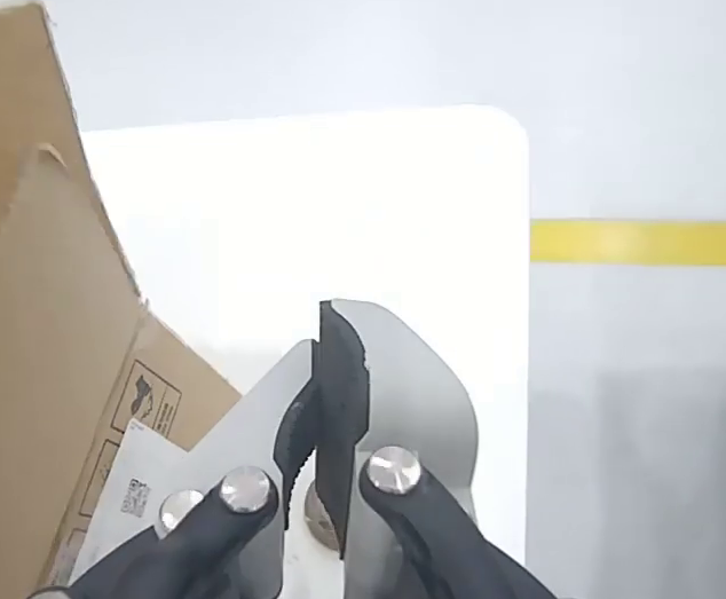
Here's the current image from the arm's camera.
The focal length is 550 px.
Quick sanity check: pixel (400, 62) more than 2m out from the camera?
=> no
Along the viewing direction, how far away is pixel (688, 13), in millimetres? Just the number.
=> 1362
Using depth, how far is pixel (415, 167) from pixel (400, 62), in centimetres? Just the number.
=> 109.2
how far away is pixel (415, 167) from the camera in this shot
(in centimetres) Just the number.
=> 46.7
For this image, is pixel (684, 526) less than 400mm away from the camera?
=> no
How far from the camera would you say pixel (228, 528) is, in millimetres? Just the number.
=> 77
